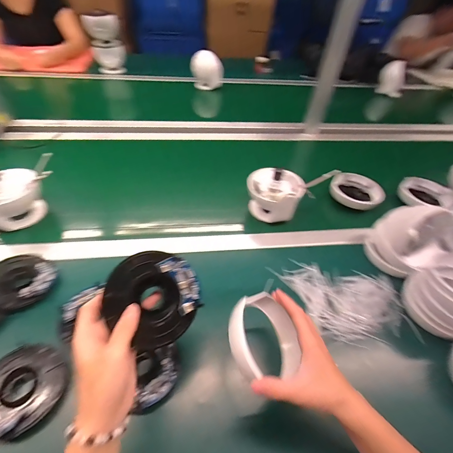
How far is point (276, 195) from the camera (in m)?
0.511
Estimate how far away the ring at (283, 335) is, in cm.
32.9
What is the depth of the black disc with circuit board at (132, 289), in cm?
27.7
